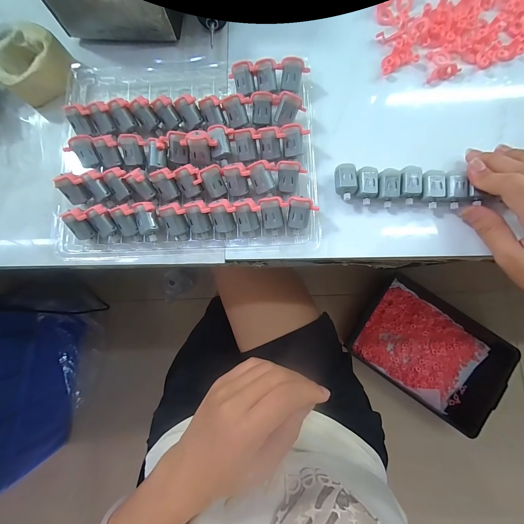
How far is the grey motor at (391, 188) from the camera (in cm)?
23.2
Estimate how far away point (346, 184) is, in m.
0.23
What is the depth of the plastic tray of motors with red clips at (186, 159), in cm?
23.9
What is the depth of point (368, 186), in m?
0.23
